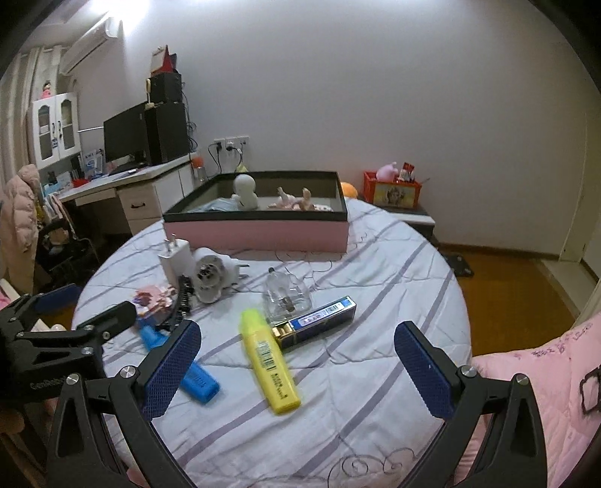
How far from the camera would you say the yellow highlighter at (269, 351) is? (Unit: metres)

0.173 m

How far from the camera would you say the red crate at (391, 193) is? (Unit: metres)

1.210 m

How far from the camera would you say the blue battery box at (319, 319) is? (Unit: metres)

0.197 m

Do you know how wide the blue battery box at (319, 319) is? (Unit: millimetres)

21 mm

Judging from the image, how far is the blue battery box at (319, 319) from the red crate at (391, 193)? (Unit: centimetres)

121.4 cm

